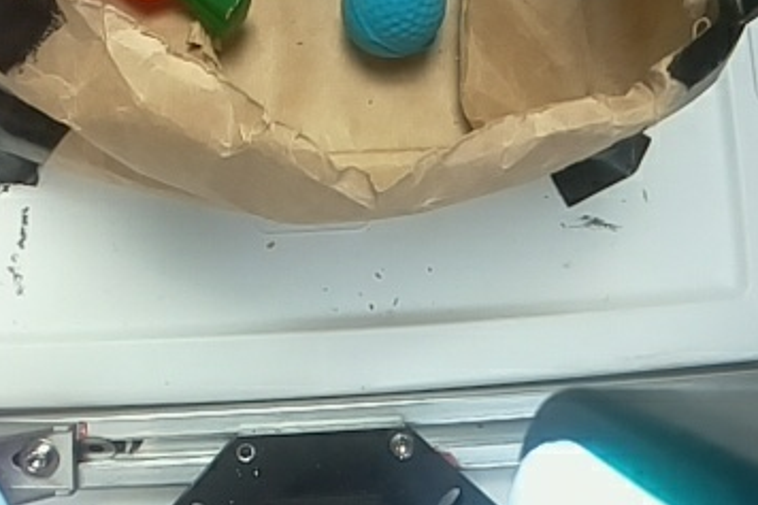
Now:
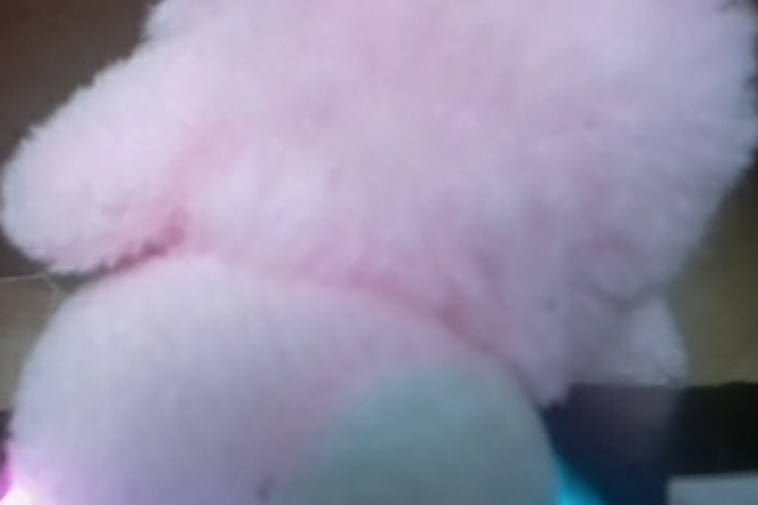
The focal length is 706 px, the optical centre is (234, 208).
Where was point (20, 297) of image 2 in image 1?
out of view
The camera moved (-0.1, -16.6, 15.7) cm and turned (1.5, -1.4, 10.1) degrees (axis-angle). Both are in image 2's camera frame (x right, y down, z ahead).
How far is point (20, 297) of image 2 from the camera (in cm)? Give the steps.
In image 1: out of view, so can't triangulate
Depth ≈ 14.7 cm
